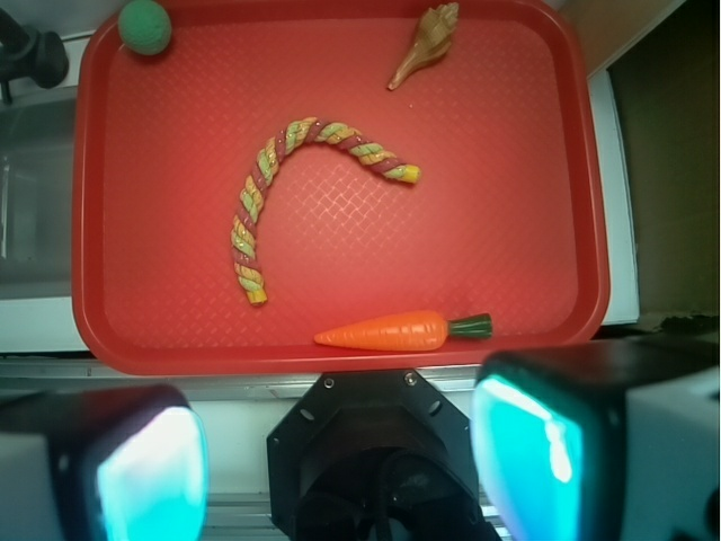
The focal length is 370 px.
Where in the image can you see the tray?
563,169
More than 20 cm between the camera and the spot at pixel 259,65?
yes
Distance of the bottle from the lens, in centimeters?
bottle not visible
